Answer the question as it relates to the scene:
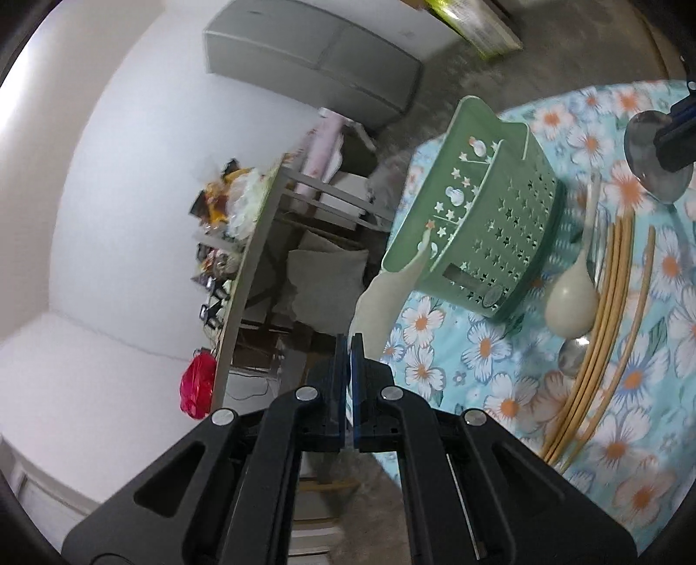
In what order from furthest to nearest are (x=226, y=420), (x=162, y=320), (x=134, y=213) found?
(x=162, y=320) → (x=134, y=213) → (x=226, y=420)

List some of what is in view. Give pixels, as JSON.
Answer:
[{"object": "metal spoon", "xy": [653, 157]}]

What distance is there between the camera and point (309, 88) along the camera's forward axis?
1607 millimetres

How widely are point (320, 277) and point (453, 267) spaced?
131.4cm

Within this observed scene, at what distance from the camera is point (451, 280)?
224 mm

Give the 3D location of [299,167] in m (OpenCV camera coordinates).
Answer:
(-0.378, -0.834, 1.897)

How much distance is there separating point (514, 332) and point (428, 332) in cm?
12.9

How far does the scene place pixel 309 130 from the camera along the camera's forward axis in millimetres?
2003

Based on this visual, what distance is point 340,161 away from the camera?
1.743 meters

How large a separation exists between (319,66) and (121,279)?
7.579 ft

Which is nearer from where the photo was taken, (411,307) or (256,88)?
(411,307)

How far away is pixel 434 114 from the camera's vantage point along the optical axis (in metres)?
1.418

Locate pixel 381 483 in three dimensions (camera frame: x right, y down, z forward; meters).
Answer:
(0.142, 0.929, 0.927)

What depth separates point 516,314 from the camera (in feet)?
0.825

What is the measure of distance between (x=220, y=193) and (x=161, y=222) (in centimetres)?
69.6

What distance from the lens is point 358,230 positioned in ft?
5.947

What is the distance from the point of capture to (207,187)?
1.577 m

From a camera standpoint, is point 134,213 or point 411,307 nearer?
point 411,307
